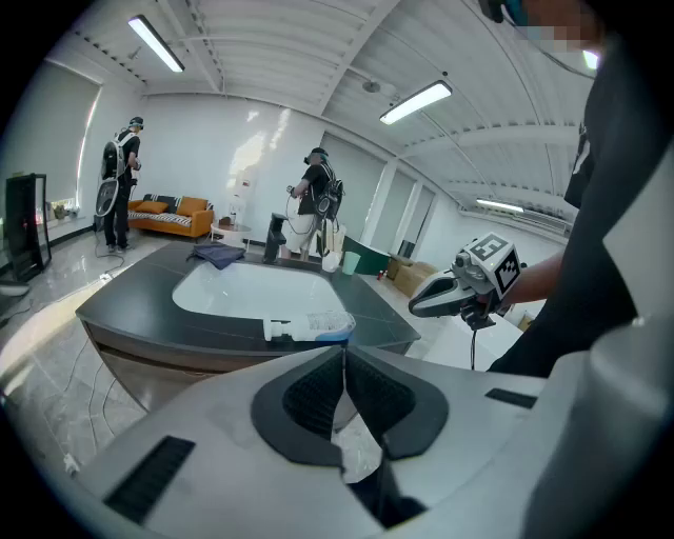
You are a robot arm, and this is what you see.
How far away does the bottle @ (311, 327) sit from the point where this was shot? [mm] 264
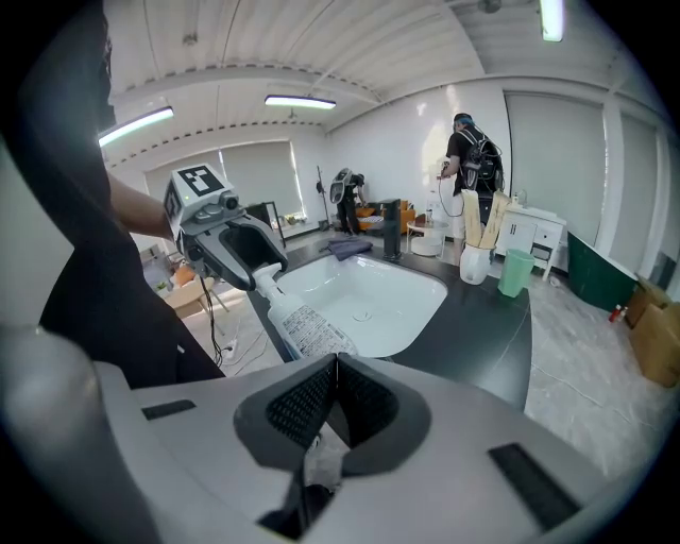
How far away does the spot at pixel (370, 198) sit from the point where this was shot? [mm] 3565
